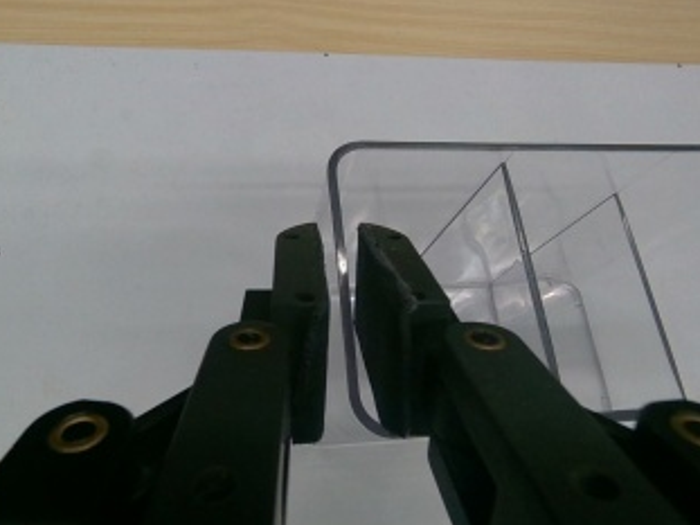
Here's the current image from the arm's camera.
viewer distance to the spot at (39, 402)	17 cm
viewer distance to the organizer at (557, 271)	23 cm
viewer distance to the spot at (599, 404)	21 cm
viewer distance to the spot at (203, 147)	21 cm
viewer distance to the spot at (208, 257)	20 cm
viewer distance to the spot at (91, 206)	19 cm
